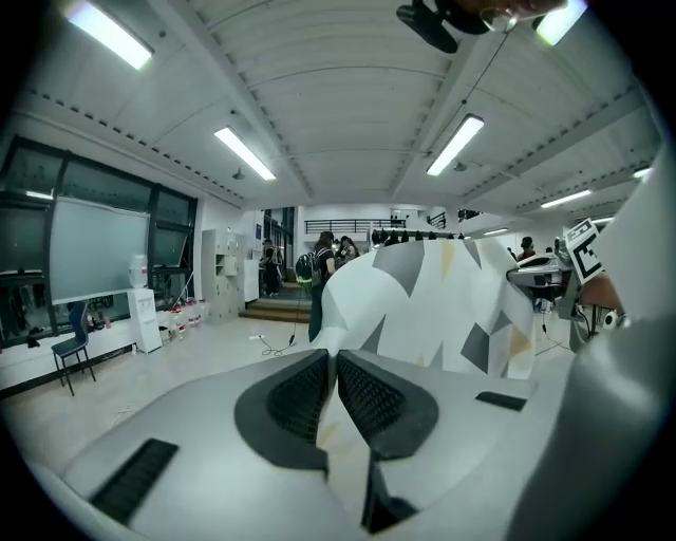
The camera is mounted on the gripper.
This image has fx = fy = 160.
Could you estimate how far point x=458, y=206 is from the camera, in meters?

3.354 meters.

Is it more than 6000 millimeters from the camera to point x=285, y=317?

Nope.

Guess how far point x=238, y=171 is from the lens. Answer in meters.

That's 1.953 meters.

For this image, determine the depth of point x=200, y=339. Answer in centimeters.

Roughly 193.7 centimeters.

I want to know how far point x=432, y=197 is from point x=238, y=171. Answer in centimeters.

roughly 418.9 centimeters

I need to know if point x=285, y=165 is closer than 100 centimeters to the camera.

Nope.

